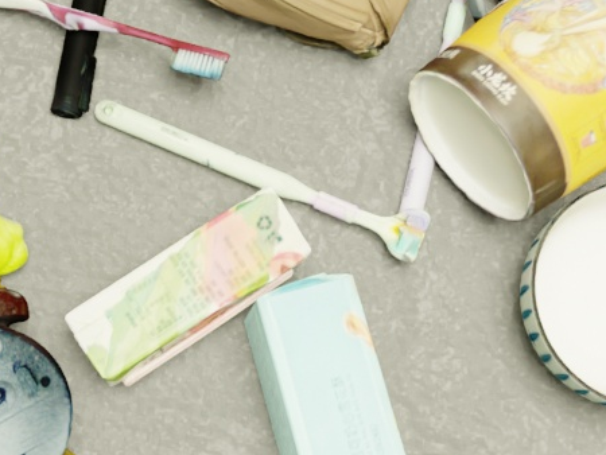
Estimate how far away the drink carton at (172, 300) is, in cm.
62.7
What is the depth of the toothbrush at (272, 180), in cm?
65.8
